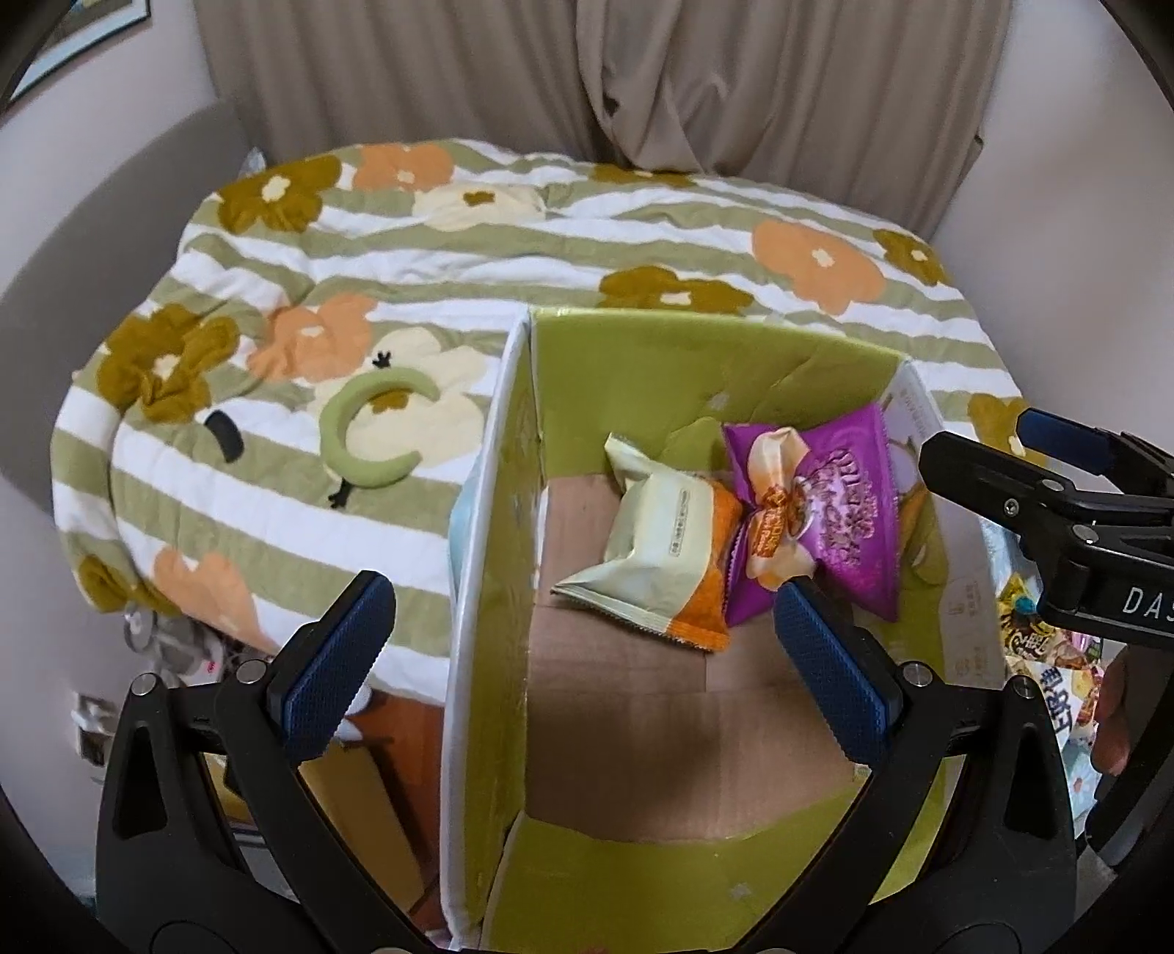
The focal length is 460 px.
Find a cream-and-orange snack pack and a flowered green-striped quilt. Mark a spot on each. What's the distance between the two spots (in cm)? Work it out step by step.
Cream-and-orange snack pack: pixel (661, 544), depth ≈ 21.7 cm
Flowered green-striped quilt: pixel (514, 243), depth ≈ 70.7 cm
Difference in the image plane ≈ 42.3 cm
Depth difference = 70.7 - 21.7 = 49.0 cm
Straight-line distance = sqrt(difference in the image plane^2 + depth difference^2) = sqrt(42.3^2 + 49.0^2) = 64.7 cm
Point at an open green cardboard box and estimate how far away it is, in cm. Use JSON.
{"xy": [507, 514], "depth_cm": 19.5}
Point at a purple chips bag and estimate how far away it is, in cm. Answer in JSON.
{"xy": [837, 514], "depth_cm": 20.7}
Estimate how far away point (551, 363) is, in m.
0.24
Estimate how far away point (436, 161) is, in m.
0.83
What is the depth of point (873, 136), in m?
0.81
